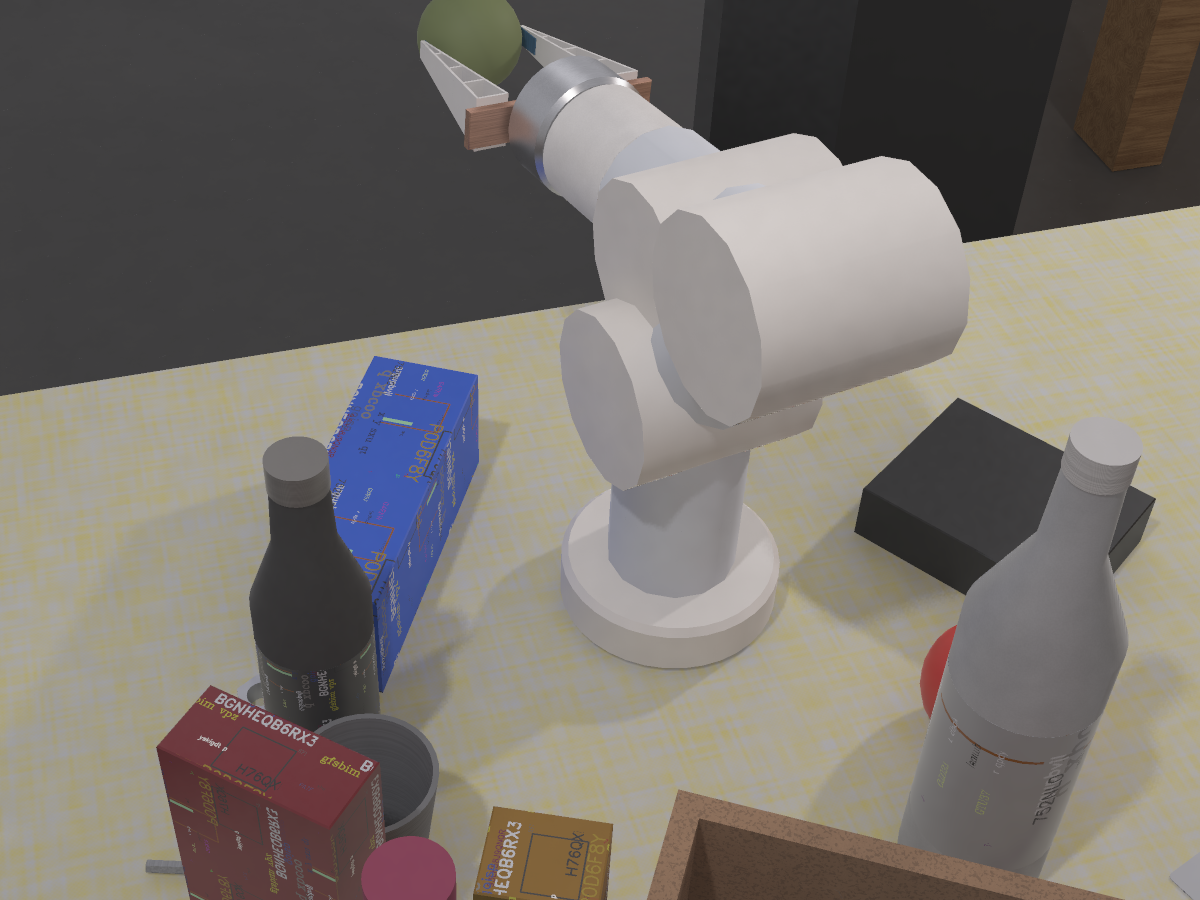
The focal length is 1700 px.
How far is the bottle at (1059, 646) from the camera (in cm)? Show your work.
True size ~ 7.4 cm
Edges: (959, 618), (1121, 664)
Apparent size = sqrt((1121 - 959)**2 + (664 - 618)**2) = 168 px
Distance = focal length * true size / apparent size = 1700 * 7.4 / 168 = 74.9 cm
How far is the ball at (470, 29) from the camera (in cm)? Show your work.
True size ~ 6.4 cm
Edges: (424, 11), (520, 50)
Apparent size = sqrt((520 - 424)**2 + (50 - 11)**2) = 104 px
Distance = focal length * true size / apparent size = 1700 * 6.4 / 104 = 104.6 cm
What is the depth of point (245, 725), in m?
0.74
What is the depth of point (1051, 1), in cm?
176.7
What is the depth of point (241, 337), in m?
2.34
